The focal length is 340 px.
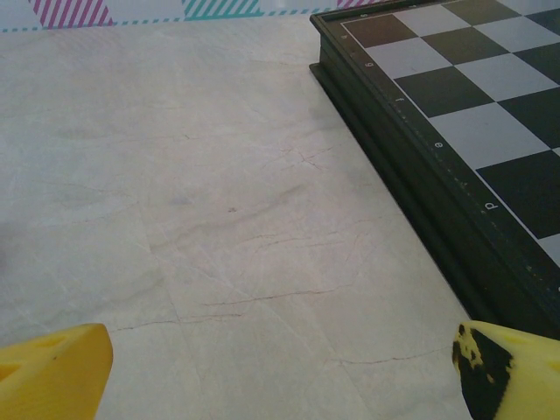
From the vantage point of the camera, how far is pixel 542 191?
5.71 inches

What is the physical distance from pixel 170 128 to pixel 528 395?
249 millimetres

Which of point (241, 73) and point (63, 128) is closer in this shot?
point (63, 128)

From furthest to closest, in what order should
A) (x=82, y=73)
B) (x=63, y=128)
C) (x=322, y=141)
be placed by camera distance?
(x=82, y=73), (x=63, y=128), (x=322, y=141)

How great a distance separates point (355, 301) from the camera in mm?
164

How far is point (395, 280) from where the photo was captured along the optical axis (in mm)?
169

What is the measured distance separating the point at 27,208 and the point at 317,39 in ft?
0.910

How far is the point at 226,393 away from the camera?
143 mm

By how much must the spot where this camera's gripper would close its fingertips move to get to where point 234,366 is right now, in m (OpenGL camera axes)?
(-0.020, -0.033, -0.057)

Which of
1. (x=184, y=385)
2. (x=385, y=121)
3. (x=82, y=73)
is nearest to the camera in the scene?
(x=184, y=385)

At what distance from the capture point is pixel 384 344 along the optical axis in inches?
5.95

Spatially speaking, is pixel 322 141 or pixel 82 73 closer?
pixel 322 141

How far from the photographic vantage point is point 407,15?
254 mm

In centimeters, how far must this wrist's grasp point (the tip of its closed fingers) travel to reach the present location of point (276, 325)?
6.9

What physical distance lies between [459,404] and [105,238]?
0.629 ft

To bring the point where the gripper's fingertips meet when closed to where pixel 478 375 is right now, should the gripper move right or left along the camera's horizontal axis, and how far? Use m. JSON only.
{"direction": "right", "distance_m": 0.048}

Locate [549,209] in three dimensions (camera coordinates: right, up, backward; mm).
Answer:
(112, 1, -139)

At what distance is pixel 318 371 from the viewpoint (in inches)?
5.75

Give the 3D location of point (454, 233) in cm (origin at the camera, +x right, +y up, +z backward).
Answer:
(8.4, -1.0, -16.0)

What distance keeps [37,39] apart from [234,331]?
39.8 cm

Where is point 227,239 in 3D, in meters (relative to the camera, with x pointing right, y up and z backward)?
(-0.027, -0.016, -0.191)

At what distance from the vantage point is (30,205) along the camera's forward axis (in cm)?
21.6

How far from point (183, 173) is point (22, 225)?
101mm

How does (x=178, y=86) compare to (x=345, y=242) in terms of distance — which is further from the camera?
(x=178, y=86)

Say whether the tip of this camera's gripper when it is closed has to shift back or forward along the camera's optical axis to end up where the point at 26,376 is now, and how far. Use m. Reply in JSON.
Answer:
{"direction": "back", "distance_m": 0.028}

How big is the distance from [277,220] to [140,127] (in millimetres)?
139

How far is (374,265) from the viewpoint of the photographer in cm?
17.5
